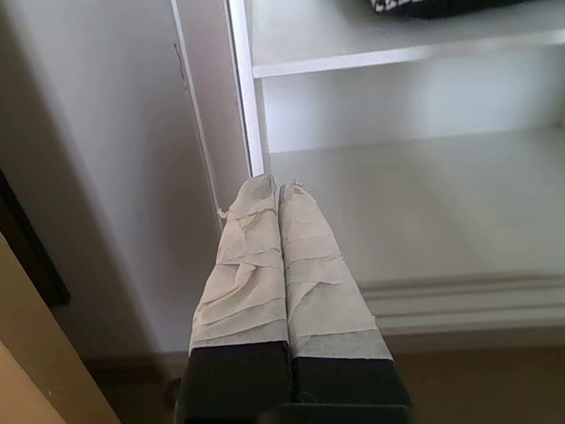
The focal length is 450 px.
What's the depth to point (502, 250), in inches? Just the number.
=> 37.0
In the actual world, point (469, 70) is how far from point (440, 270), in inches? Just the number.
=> 19.9
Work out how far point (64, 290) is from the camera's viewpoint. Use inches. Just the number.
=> 26.3
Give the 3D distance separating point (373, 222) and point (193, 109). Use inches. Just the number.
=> 24.2
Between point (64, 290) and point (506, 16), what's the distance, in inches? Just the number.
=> 29.3
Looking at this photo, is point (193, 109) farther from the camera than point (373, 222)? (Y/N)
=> N
